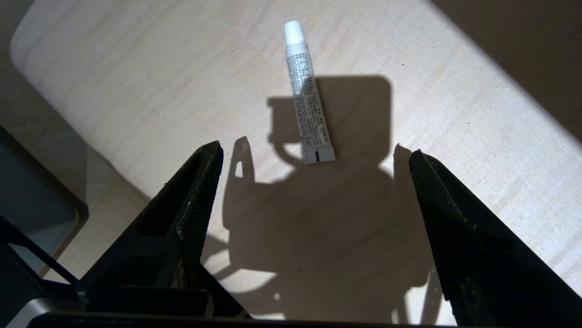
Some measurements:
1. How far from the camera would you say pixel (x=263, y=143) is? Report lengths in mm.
167
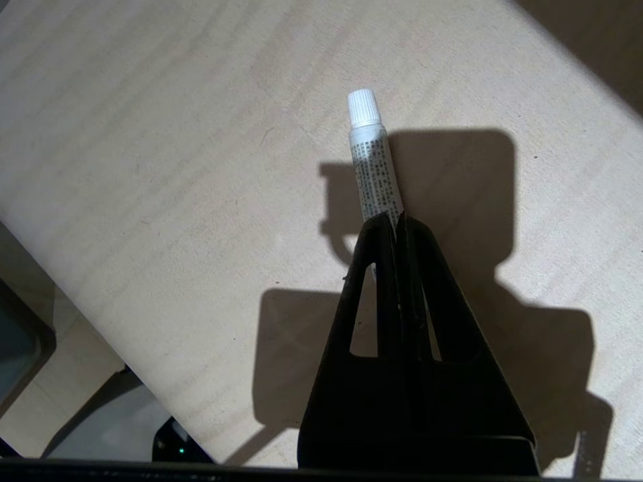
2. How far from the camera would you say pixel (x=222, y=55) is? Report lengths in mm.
161
